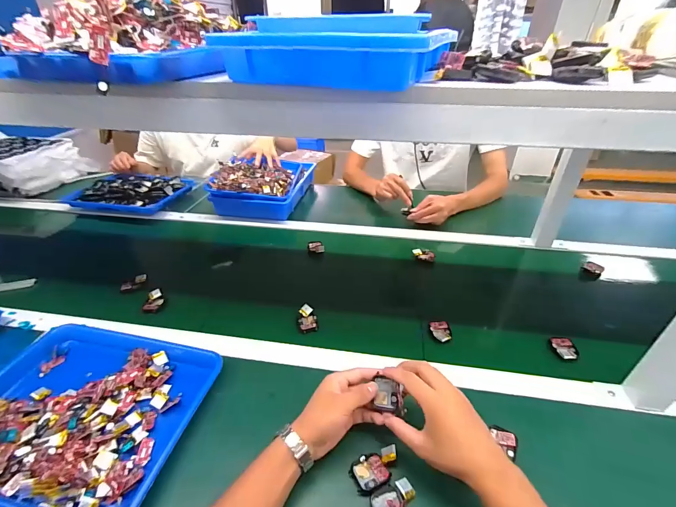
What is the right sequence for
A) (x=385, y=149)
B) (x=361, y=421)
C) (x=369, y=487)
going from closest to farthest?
1. (x=369, y=487)
2. (x=361, y=421)
3. (x=385, y=149)

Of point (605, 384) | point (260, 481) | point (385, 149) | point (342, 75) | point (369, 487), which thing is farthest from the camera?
point (385, 149)

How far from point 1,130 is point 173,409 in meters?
1.292

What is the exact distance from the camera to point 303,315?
62.5cm

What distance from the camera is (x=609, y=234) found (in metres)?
0.861

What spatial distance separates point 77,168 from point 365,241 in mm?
1063

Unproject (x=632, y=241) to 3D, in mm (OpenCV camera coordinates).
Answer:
(730, -29, 816)

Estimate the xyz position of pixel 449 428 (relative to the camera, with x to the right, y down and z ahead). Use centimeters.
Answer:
(11.9, 18.7, 35.2)

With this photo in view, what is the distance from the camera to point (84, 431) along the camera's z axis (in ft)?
1.422

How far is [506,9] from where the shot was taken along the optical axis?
498 mm

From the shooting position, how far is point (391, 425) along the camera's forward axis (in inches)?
15.85

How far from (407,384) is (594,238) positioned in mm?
821

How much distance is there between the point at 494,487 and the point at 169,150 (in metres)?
1.355

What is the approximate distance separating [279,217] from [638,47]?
77.3 cm

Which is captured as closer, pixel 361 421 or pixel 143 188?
pixel 361 421

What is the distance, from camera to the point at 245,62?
324 mm

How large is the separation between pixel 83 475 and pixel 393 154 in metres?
1.078

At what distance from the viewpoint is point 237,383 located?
20.33 inches

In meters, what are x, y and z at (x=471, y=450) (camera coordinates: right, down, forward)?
(0.137, 0.202, 0.338)

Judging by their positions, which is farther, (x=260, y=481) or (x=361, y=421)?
(x=361, y=421)

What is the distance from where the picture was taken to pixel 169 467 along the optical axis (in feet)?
1.384

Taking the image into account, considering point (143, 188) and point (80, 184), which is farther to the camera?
point (80, 184)

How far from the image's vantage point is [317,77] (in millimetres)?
317
